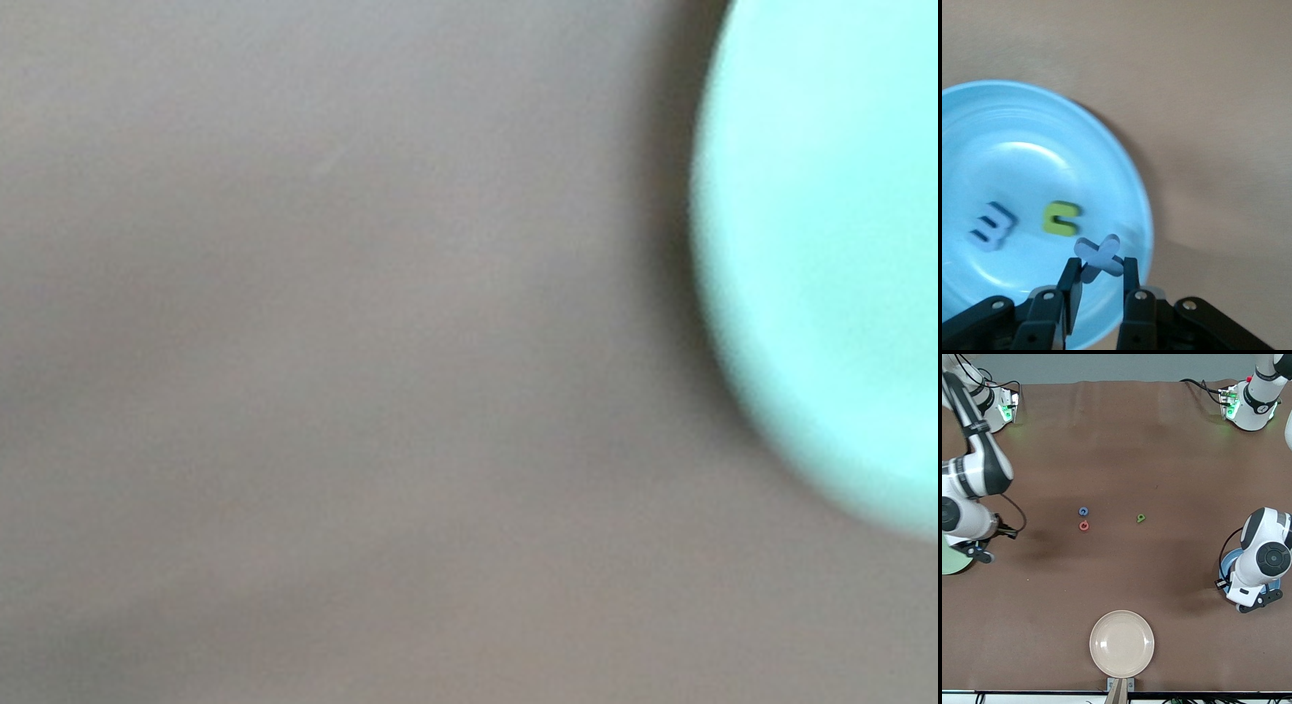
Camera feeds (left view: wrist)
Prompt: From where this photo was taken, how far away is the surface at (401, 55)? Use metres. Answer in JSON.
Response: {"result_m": 0.242}

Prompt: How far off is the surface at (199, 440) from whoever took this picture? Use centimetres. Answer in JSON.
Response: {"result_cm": 25.3}

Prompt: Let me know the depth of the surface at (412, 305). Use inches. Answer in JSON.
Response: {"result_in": 10.1}

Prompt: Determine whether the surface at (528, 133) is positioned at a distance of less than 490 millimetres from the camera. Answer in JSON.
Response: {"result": true}

